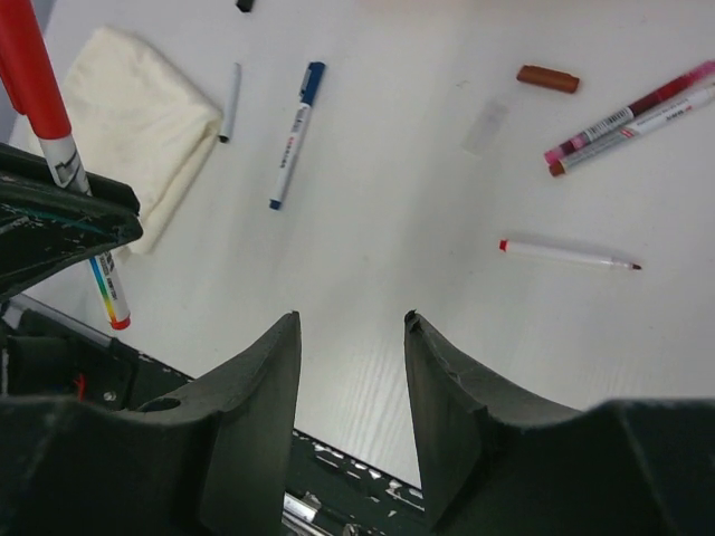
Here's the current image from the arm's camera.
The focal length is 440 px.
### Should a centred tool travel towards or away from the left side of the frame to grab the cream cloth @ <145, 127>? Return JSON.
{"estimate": "towards"}

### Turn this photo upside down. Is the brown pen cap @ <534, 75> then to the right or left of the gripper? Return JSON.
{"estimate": "left"}

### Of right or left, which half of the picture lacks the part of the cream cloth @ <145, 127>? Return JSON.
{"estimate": "right"}

